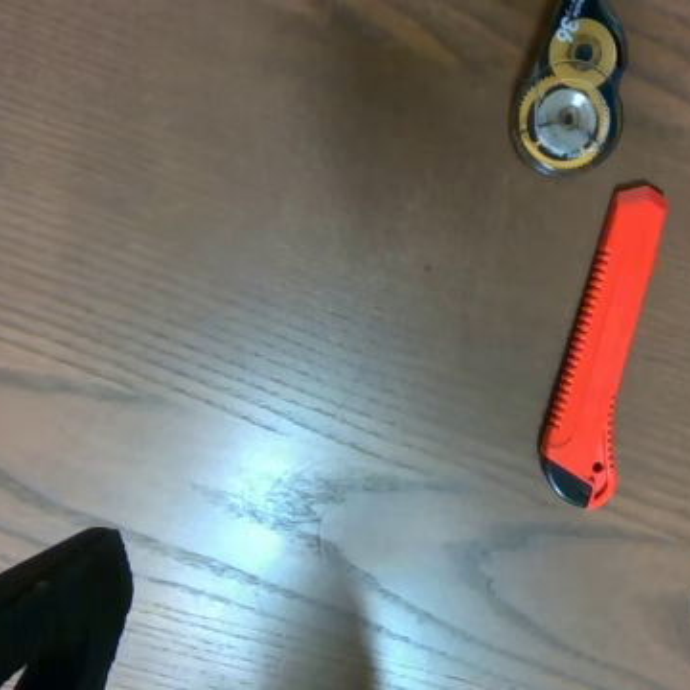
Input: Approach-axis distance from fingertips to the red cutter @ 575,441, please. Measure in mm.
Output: 164mm
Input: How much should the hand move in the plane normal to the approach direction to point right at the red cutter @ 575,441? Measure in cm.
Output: 7.5cm right; 9.1cm down
